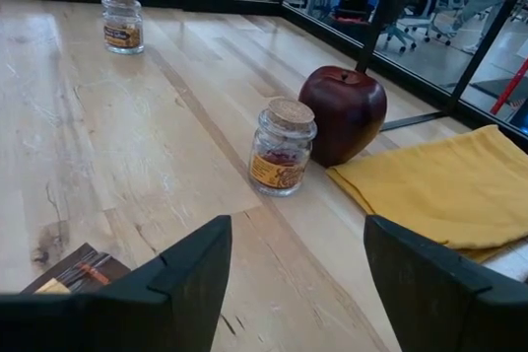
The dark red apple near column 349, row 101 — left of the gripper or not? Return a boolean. False
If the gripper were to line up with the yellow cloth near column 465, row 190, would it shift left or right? Right.
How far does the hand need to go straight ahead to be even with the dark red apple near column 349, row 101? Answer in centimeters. 13.1 centimeters.
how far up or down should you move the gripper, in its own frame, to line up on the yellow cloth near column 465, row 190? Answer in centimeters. 5.1 centimeters down.
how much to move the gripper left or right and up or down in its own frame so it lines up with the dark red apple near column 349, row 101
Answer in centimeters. 4.3 centimeters to the right and 2.6 centimeters up.
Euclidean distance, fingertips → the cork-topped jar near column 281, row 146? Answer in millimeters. 103 millimeters.
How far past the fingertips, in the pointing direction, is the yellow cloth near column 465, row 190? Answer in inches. 6.0 inches.
